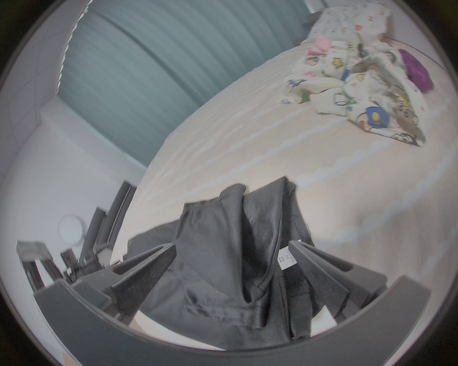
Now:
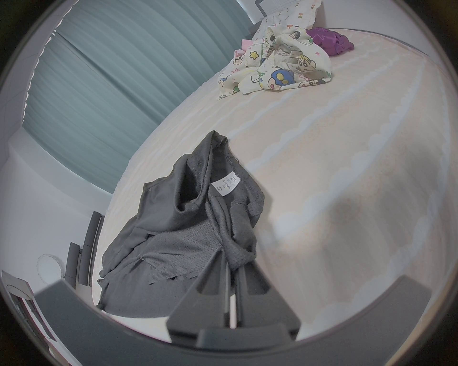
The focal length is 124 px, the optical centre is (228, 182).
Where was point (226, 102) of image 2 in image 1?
[292, 114]
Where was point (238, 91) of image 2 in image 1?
[308, 101]
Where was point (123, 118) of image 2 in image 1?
[164, 96]
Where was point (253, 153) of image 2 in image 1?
[326, 228]
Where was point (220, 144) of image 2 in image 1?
[288, 194]
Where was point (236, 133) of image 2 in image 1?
[310, 184]
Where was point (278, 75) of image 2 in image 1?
[375, 114]
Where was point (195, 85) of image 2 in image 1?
[243, 70]
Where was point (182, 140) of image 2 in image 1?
[230, 149]
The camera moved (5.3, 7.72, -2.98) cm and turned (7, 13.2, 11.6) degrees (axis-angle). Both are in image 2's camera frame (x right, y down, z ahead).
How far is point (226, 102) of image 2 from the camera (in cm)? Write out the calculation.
Same point in image 1: (292, 114)
Lens distortion: too large to triangulate
Depth ~ 28.4 cm
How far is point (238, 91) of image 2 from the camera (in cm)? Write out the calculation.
Same point in image 1: (308, 101)
Lens distortion: too large to triangulate
Depth ~ 29.0 cm
